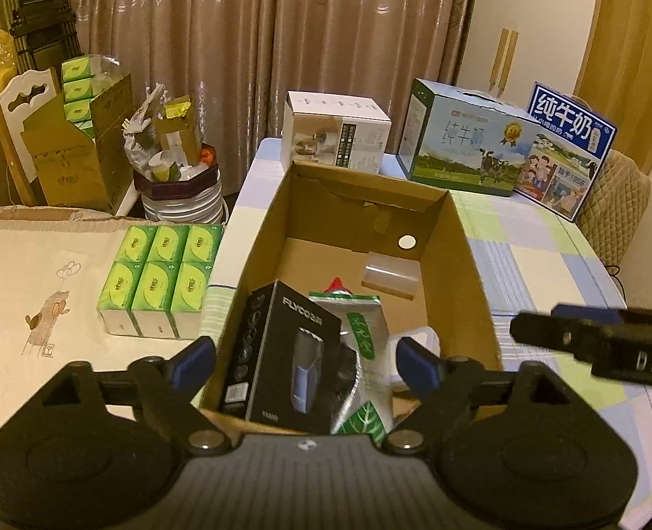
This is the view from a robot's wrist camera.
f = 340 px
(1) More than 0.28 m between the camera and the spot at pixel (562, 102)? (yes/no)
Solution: yes
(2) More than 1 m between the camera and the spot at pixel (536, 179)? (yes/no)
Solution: no
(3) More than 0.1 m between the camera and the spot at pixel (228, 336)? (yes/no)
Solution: yes
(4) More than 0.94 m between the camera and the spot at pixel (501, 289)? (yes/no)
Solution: no
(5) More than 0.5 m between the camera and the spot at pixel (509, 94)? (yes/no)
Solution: yes
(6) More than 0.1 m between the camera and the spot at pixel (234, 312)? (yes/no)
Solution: yes
